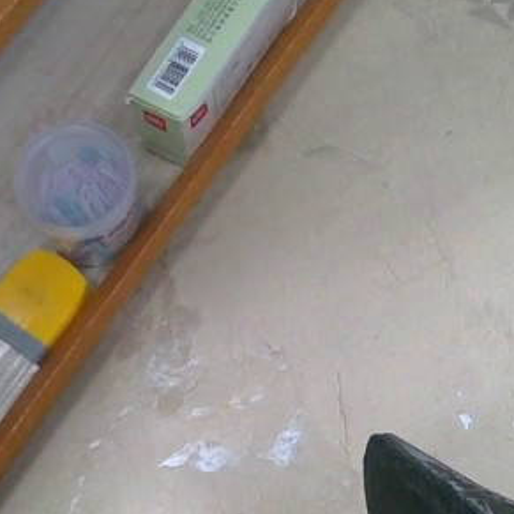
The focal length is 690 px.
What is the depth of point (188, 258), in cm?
37.4
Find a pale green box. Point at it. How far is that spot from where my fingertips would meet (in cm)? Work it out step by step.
Where the fingertips would meet: pixel (154, 452), depth ≈ 14.8 cm
Pale green box: pixel (228, 25), depth ≈ 34.1 cm
Ahead = object depth - fingertip depth = 34.1 - 14.8 = 19.3 cm
Right of the fingertips ≈ 2.6 cm
Down from the fingertips ≈ -18.0 cm
Total distance = √(ahead² + right² + down²) = √(19.3² + 2.6² + (-18.0)²) = 26.5 cm
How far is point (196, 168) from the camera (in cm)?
35.8
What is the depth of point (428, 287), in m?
0.352
